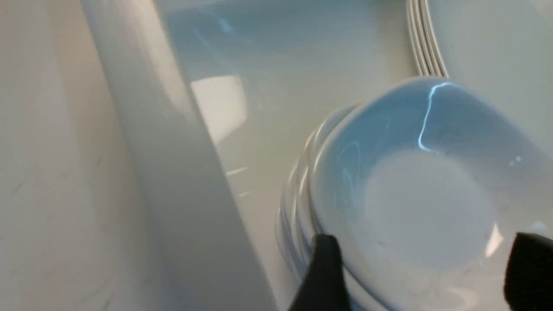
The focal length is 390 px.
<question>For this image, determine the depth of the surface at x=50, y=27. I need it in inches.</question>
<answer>Around 13.3 in.</answer>
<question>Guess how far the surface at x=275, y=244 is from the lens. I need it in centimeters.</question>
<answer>Around 28.1 cm.</answer>
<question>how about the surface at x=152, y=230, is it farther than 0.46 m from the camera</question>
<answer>No.</answer>
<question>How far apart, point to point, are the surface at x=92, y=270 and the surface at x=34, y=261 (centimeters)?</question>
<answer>Around 3.9 cm.</answer>
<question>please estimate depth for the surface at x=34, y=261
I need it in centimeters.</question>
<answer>Around 26.4 cm.</answer>
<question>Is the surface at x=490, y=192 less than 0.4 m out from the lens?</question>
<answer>Yes.</answer>
